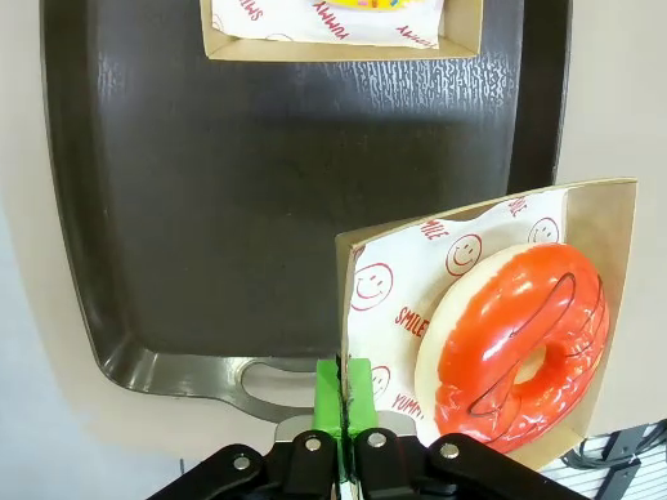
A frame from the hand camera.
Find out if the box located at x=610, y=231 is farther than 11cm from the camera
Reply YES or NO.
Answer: YES
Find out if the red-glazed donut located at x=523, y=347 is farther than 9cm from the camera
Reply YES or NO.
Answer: YES
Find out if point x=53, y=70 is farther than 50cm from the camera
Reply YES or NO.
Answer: NO
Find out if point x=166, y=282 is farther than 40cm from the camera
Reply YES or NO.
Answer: NO
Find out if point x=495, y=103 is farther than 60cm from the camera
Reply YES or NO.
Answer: NO
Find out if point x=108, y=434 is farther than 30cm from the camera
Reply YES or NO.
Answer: YES
